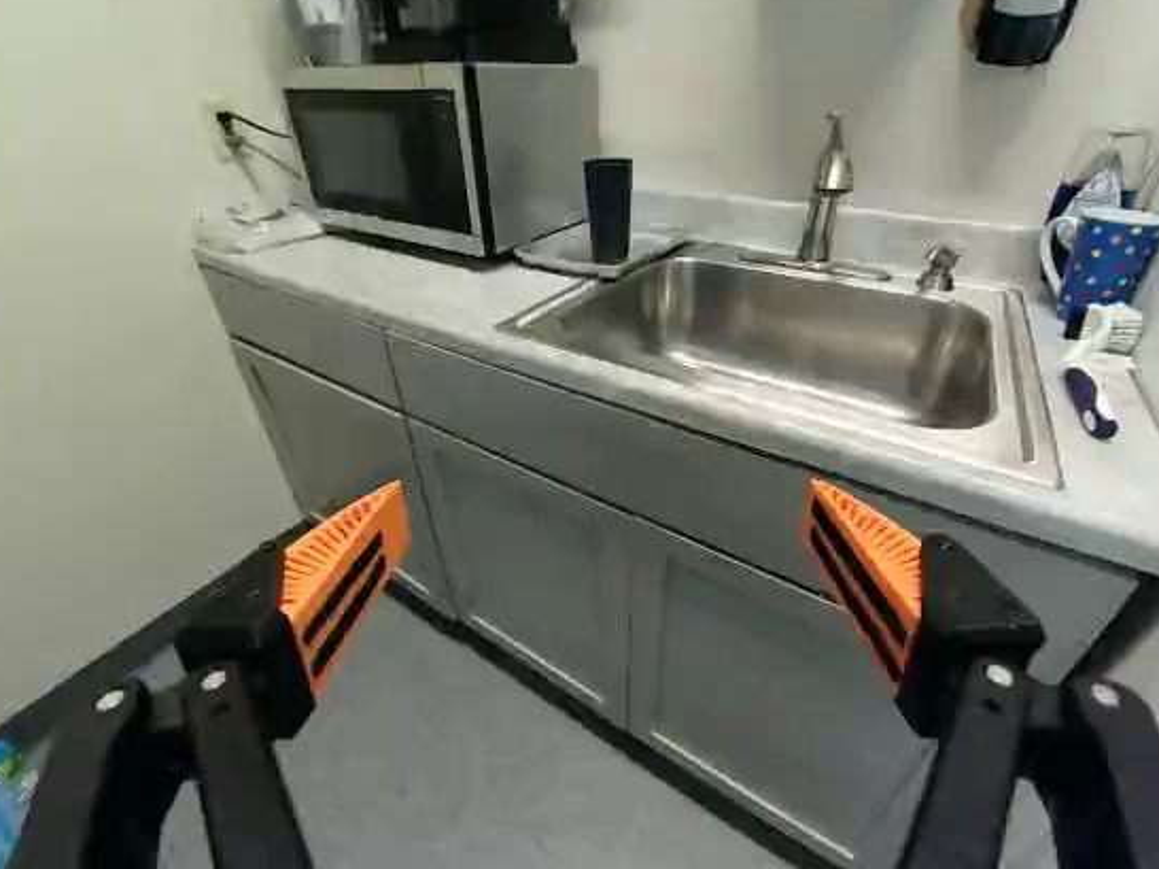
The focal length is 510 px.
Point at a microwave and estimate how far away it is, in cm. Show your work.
Position in the image: (457, 158)
Opposite edges: (441, 64), (441, 247)
Apparent size = 247 - 64 = 183 px
Real size ≈ 29.0 cm
Depth = focal length × real size / apparent size = 510 × 29.0 / 183 = 80.8 cm
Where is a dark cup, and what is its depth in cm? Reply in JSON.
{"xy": [608, 173], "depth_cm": 87.4}
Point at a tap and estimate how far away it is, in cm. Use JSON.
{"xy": [943, 258], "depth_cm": 78.9}
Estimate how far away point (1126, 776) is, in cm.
8.4
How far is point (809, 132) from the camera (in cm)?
91.4
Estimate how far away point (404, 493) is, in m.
1.02
